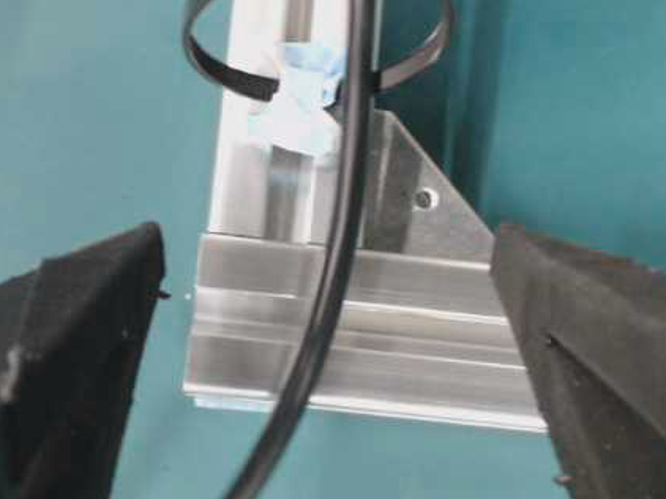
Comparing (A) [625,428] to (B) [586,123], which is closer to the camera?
(A) [625,428]

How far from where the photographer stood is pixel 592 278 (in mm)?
118

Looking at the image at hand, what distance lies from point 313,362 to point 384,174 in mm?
41

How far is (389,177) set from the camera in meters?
0.203

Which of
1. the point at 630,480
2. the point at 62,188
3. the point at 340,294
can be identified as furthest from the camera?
the point at 62,188

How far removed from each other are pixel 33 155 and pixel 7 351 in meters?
0.148

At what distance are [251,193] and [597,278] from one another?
0.093 meters

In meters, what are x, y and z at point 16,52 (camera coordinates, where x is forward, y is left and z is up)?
(0.228, 0.072, 0.045)

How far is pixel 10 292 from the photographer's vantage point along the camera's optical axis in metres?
0.102

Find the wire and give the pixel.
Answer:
[336, 278]

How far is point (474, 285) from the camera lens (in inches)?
7.75

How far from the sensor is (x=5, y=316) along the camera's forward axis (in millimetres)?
94

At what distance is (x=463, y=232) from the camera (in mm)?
202

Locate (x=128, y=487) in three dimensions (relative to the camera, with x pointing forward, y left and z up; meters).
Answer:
(0.212, 0.042, -0.049)

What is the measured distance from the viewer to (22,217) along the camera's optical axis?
0.723ft

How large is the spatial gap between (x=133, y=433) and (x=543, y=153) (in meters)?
0.109

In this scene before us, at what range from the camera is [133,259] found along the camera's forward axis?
123mm

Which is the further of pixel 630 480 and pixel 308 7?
pixel 308 7

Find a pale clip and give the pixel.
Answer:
[303, 111]
